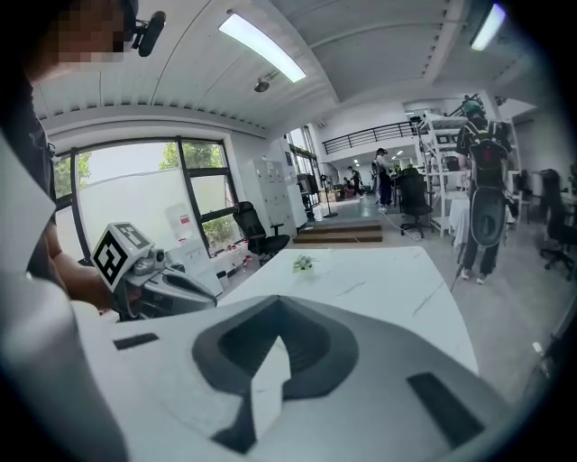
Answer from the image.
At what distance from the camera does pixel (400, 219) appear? 2.25 m
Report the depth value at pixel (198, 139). 2.06 m
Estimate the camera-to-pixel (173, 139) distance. 1.68 m
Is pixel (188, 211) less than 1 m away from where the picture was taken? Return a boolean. false
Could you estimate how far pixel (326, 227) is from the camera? 2.88 m
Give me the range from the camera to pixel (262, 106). 2.08 m
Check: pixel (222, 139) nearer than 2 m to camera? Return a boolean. false
